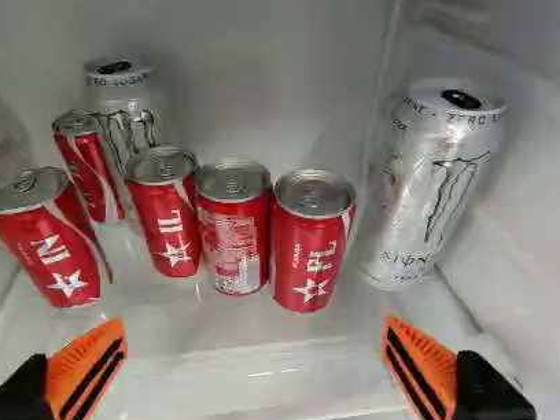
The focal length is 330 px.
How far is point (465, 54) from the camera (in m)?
0.24
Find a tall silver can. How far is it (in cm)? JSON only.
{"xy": [433, 185], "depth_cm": 20.8}
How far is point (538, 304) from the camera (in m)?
0.20
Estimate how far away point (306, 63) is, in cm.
32.8
